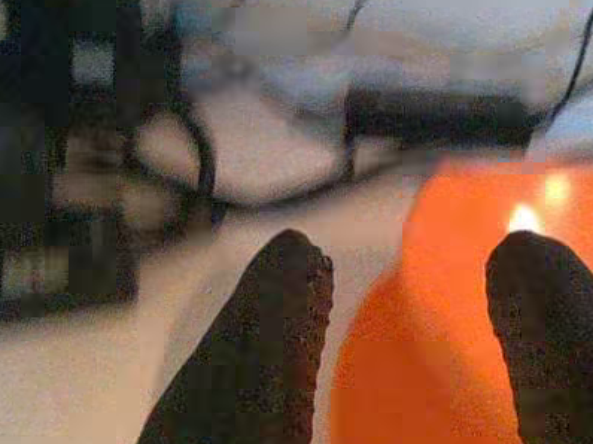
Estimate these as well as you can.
pixel [91, 355] camera distance = 0.264m.
proximity winner pixel [307, 219] vs pixel [577, 97] = Pixel [307, 219].
pixel [522, 134] camera range = 0.421m.
3D distance between pixel [577, 97] and pixel [522, 134] = 0.052m.
pixel [155, 173]/pixel [246, 57] farther from lens = Pixel [246, 57].
